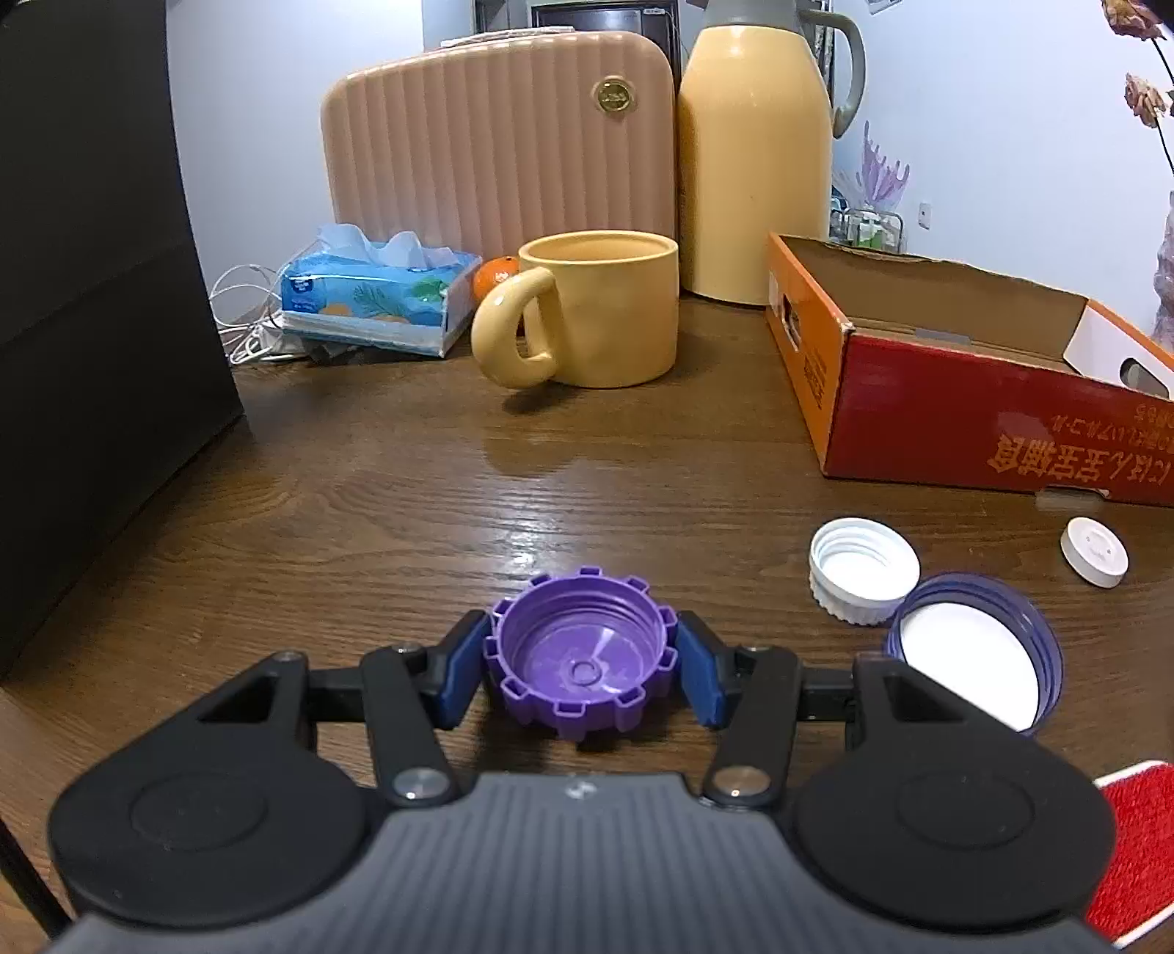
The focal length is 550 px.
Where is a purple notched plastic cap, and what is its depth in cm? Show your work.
Position in the image: (579, 654)
Endpoints: (490, 671), (673, 638)
Size in pixels = √((673 − 490)² + (671 − 638)²) = 186 px
Actual size ≈ 4.9 cm
Distance = focal length × actual size ÷ size in pixels = 550 × 4.9 ÷ 186 = 14.5 cm
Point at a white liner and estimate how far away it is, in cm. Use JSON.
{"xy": [972, 668], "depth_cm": 14.4}
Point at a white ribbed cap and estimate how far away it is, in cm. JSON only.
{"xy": [863, 571], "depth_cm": 17.3}
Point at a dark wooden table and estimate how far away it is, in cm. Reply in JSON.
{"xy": [412, 500], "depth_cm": 24.3}
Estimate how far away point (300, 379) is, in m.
0.37
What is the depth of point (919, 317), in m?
0.38
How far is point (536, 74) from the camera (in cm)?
33.9
